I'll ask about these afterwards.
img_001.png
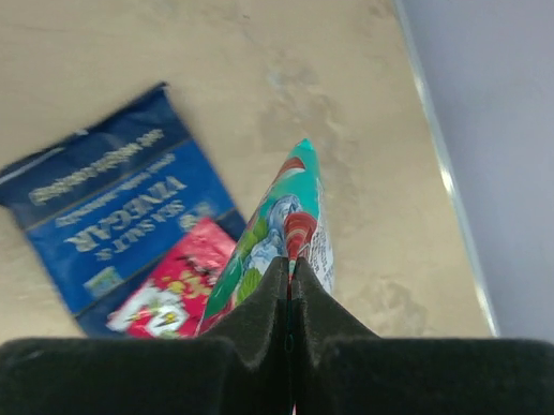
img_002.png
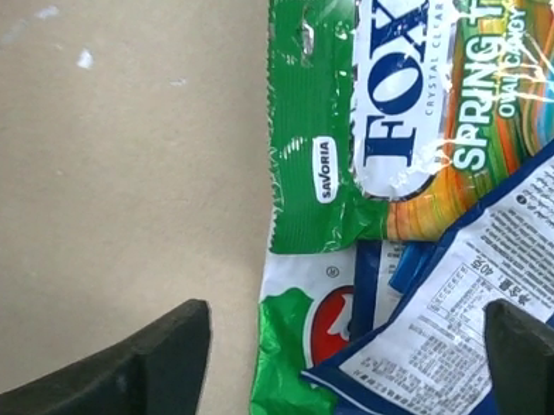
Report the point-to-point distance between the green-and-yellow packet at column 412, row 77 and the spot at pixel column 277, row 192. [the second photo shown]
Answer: 59 mm
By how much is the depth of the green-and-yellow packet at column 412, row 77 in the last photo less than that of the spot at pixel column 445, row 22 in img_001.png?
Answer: 254 mm
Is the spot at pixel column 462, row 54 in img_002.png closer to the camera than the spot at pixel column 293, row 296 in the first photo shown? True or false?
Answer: False
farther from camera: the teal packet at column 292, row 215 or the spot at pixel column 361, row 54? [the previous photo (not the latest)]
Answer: The spot at pixel column 361, row 54
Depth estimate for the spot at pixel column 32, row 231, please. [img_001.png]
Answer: 278 mm
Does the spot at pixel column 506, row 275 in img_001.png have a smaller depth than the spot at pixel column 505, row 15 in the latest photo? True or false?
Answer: False
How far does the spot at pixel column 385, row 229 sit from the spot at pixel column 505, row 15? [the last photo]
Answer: 80 mm
